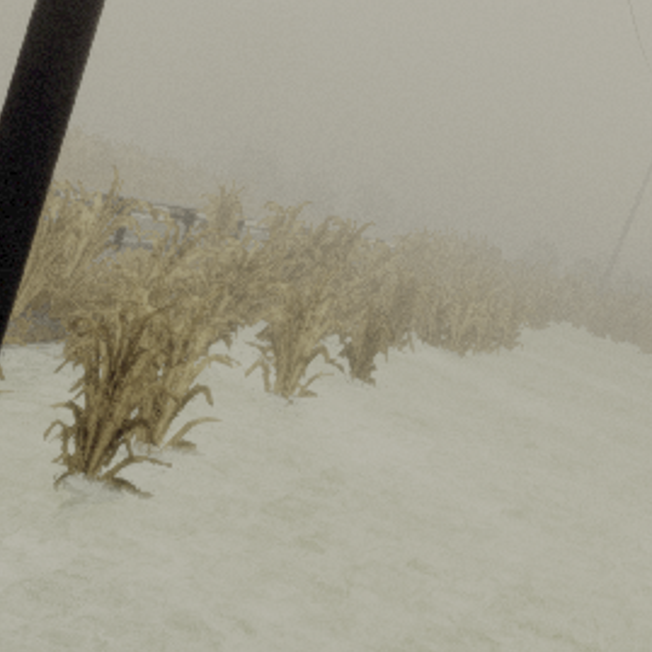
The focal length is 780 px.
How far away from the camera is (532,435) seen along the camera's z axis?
13117 mm

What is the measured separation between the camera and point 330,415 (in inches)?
426

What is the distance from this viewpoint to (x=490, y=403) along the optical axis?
47.8 ft

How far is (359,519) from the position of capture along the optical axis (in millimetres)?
7761

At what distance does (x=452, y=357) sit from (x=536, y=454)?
363 centimetres

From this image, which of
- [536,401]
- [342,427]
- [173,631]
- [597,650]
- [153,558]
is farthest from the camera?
[536,401]

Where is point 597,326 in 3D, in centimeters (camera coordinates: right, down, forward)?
(942, -16, 2756)

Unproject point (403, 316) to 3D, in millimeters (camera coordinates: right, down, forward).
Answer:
(1328, -240, 13597)

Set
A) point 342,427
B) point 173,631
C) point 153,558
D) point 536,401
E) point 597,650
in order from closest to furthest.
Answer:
point 173,631, point 153,558, point 597,650, point 342,427, point 536,401

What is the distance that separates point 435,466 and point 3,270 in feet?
24.7

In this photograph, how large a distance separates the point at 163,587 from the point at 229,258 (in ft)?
16.8

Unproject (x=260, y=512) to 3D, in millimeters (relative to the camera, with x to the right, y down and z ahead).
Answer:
(-576, 1558, 7161)

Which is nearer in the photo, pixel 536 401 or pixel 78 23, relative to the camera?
pixel 78 23

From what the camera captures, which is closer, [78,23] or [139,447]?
[78,23]

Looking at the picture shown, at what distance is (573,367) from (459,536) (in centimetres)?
1554

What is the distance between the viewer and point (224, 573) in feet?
19.4

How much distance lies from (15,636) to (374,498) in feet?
14.6

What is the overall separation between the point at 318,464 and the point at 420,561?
6.31ft

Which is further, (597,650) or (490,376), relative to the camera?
(490,376)

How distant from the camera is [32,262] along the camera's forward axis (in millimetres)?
7988

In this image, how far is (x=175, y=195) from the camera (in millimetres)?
30740

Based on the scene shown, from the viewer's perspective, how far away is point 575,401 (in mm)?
17324

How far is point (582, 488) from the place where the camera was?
11002 millimetres
